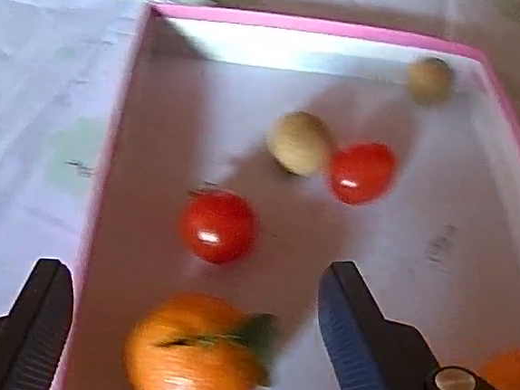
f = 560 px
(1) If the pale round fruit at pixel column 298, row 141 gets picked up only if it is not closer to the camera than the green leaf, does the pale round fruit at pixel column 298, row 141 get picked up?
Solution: yes
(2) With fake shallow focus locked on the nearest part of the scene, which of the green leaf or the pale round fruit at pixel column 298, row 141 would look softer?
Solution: the pale round fruit
